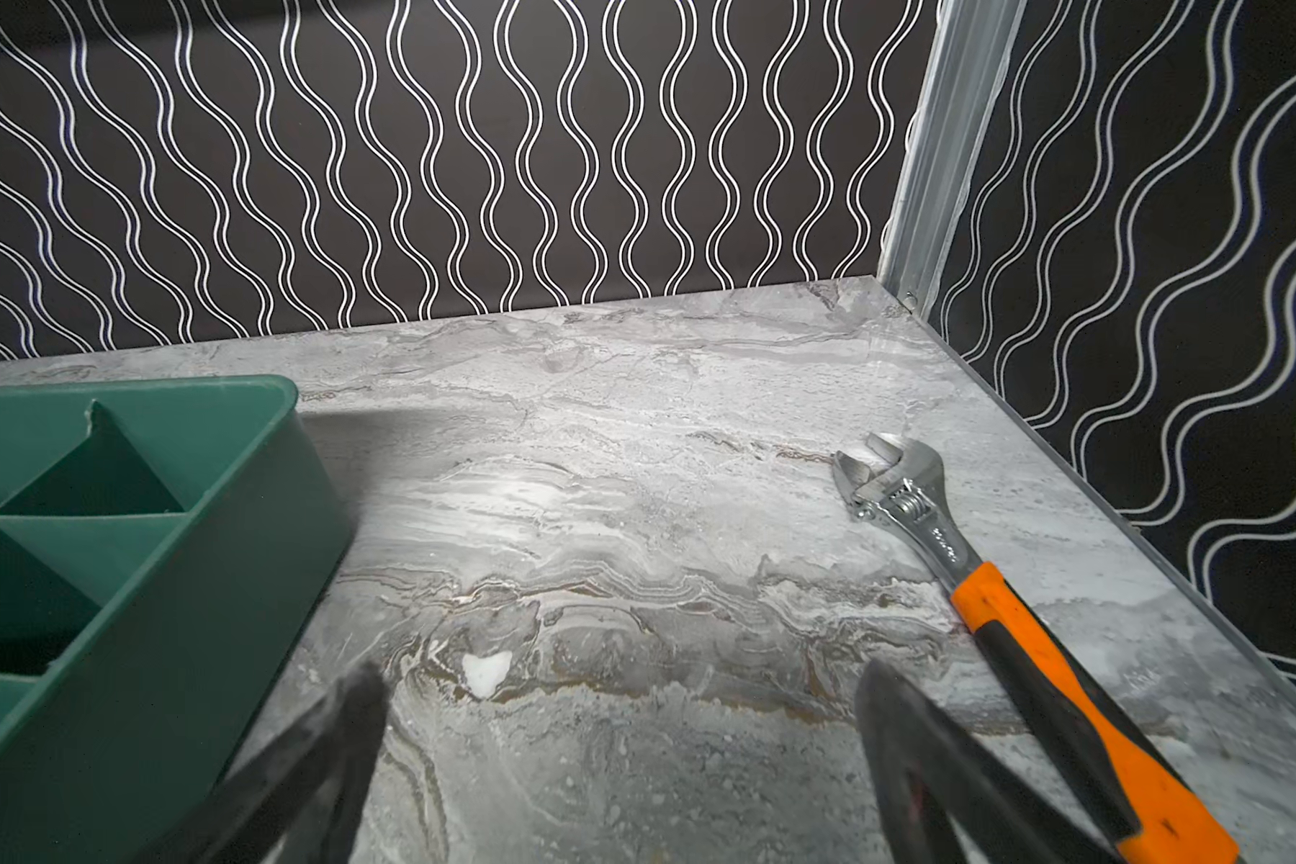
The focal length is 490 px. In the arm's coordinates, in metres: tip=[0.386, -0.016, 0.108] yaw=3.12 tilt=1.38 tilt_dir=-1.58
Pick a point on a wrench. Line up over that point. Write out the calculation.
Wrench: pixel (1001, 609)
Going straight down, the gripper lands at: (640, 846)
Gap right in the picture ~ 0.140 m
Gap up in the picture ~ 0.058 m
Picture right, in the arm's axes = (cos(yaw), sin(yaw)) = (cos(3.12), sin(3.12)) = (-1.000, 0.022)
Picture up, in the arm's axes = (-sin(yaw), cos(yaw)) = (-0.022, -1.000)
Move = gap right * picture right + gap up * picture up = 0.140 * (-1.000, 0.022) + 0.058 * (-0.022, -1.000) = (-0.141, -0.055) m
Target = tip + move = (0.386, -0.016) + (-0.141, -0.055) = (0.245, -0.071) m
Length of the move = sqrt((-0.141)**2 + (-0.055)**2) = 0.151 m
Already lined up (within 0.02 m)? 0.151 >= 0.02, so no
